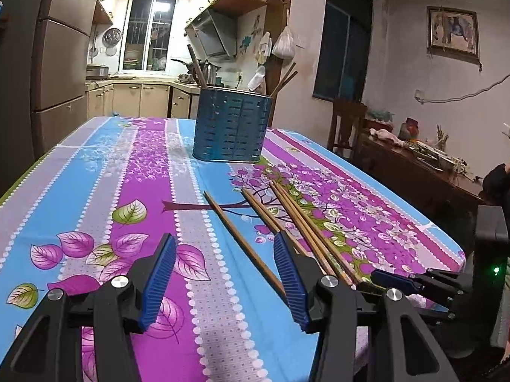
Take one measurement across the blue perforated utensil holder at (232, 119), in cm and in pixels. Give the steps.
Actual size ≈ 14.1 cm
Edges: (196, 121), (265, 131)
Size in pixels = √((265 - 196)² + (131 - 121)²) = 70 px
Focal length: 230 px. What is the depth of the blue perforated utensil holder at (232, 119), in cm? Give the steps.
Distance = focal length × actual size / size in pixels = 230 × 14.1 / 70 = 46.3 cm
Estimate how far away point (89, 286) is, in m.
0.158
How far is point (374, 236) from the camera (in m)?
0.287
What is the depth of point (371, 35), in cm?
181.4
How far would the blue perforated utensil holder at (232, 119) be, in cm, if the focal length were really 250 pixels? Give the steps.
Distance = focal length × actual size / size in pixels = 250 × 14.1 / 70 = 50.4 cm
